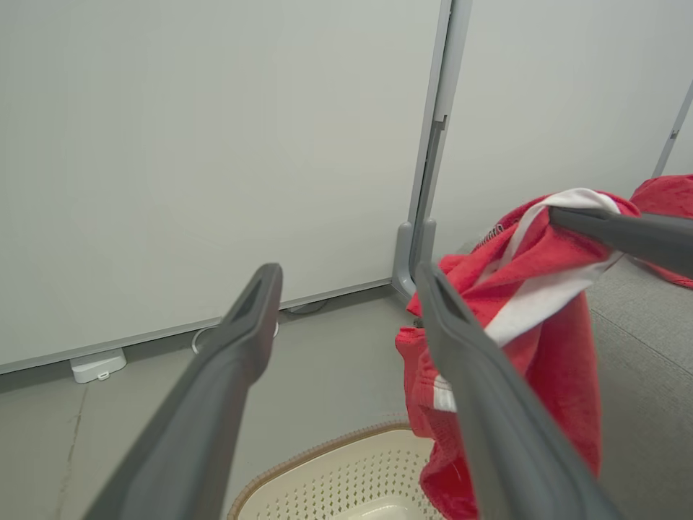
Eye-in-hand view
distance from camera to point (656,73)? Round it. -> 101 cm
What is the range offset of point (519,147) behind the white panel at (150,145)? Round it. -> 35 cm
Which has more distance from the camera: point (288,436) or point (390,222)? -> Point (390,222)
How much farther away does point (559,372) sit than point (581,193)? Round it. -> 3 cm
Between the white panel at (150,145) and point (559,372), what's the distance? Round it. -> 64 cm
